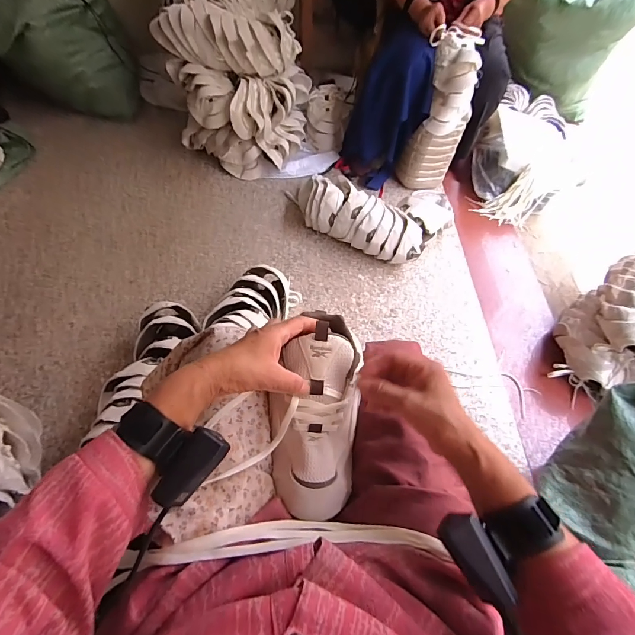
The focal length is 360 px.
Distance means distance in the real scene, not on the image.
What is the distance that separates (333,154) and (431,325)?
0.814 meters

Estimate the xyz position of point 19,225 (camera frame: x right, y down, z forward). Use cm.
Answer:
(-91.3, -28.0, 110.9)

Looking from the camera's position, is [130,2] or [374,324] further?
[130,2]

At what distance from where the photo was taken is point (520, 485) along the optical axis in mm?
307

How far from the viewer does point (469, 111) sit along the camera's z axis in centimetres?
115.6

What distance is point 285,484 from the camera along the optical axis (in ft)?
1.371

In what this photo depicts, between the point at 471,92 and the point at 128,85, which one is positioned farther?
the point at 128,85

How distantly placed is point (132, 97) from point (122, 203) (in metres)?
0.573

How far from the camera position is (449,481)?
418mm

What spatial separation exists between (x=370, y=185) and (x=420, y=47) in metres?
0.426

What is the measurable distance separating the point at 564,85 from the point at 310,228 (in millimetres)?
1540

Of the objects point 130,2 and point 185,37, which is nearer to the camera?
point 185,37

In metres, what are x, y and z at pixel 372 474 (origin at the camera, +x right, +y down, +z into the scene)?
(0.063, 0.180, 0.415)

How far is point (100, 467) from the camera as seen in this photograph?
0.290 m

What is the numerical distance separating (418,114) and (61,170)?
1.228m

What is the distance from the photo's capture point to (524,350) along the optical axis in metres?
1.030

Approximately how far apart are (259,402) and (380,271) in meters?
0.779

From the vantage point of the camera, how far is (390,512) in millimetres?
386

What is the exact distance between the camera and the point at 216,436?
0.326 m

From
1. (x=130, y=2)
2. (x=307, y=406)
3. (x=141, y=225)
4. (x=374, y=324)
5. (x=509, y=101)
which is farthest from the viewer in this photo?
(x=130, y=2)

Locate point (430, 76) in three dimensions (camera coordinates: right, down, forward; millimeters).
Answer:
(341, -726, 1090)

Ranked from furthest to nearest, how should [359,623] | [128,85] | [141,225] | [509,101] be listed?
[509,101], [128,85], [141,225], [359,623]

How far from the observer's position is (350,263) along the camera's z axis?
3.749 feet
